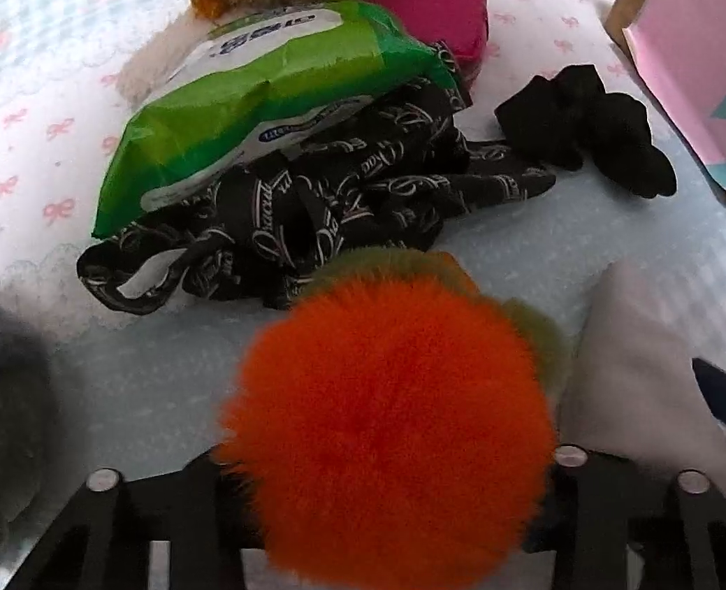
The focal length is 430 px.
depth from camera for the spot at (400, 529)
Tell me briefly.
The camera depth at the spot at (400, 529) is 63 millimetres.
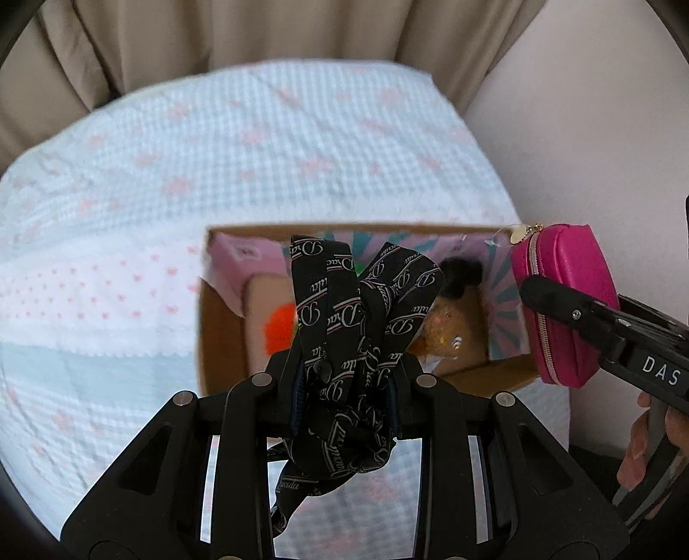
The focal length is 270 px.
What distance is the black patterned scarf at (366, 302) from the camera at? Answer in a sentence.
The z-distance from the camera to the black patterned scarf at (366, 302) is 94 millimetres.
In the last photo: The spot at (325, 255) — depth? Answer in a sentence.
The estimated depth of the spot at (325, 255) from the camera is 106 millimetres.
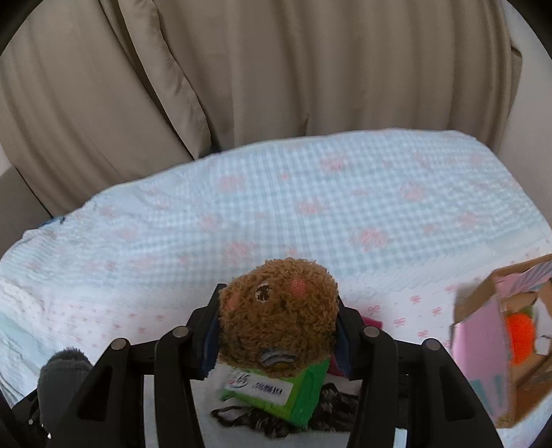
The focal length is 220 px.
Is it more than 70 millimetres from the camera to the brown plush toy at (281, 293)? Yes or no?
yes
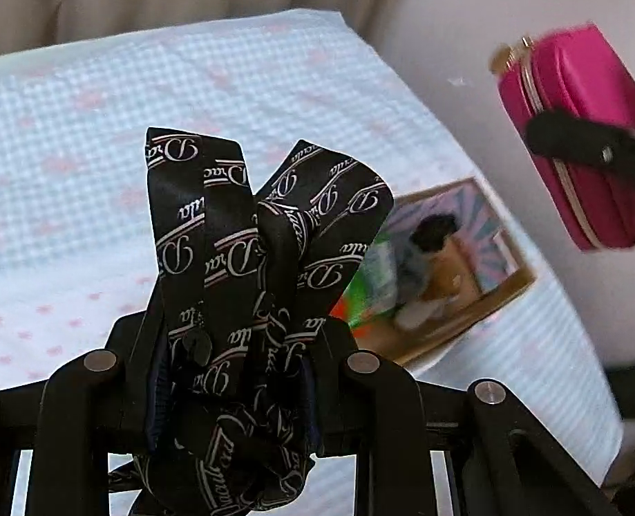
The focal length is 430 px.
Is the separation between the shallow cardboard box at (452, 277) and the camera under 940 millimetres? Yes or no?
yes
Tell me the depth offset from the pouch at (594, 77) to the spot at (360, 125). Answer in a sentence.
The depth gap between the pouch at (594, 77) and the farther spot at (360, 125) is 526 millimetres.
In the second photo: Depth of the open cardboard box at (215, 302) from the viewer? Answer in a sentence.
The image puts the open cardboard box at (215, 302) at a depth of 214 millimetres.
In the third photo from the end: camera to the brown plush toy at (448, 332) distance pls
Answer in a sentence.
The estimated depth of the brown plush toy at (448, 332) from the camera is 248 millimetres.
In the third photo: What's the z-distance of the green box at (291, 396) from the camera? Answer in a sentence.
Looking through the camera, the green box at (291, 396) is about 141 millimetres away.
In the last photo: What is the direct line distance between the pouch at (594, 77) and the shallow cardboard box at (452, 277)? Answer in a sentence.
The distance of the pouch at (594, 77) from the shallow cardboard box at (452, 277) is about 397 millimetres.
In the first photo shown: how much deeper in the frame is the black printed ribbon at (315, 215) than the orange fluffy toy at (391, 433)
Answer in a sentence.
Subtracting the depth of the orange fluffy toy at (391, 433) from that of the black printed ribbon at (315, 215) gives 44 millimetres.
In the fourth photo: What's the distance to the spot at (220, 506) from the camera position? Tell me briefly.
The spot at (220, 506) sits 81 millimetres from the camera.
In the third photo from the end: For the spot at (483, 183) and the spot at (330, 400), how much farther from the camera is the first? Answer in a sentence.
Along the depth axis, the spot at (483, 183) lies beyond the spot at (330, 400) by 326 millimetres.
